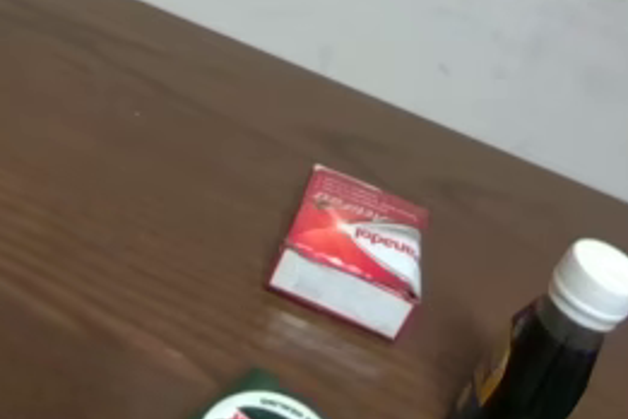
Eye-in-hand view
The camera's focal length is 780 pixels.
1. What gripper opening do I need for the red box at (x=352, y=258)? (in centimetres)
7 centimetres
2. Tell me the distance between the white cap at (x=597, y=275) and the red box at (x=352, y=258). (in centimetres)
12 centimetres
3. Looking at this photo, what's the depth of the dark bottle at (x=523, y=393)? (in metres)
0.30 metres
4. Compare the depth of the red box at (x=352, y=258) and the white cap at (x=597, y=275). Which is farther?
the red box
